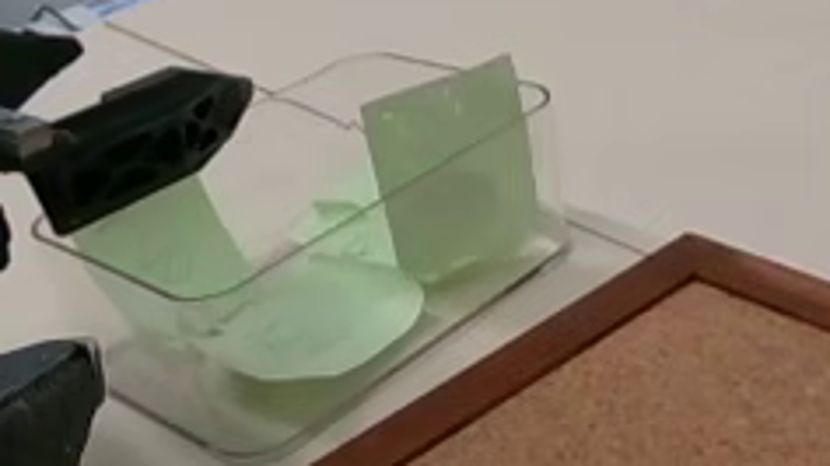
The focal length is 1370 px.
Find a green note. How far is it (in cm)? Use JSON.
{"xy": [453, 152], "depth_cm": 39.3}
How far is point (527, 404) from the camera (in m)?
0.360
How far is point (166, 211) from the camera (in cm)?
38.9
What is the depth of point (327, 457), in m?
0.350
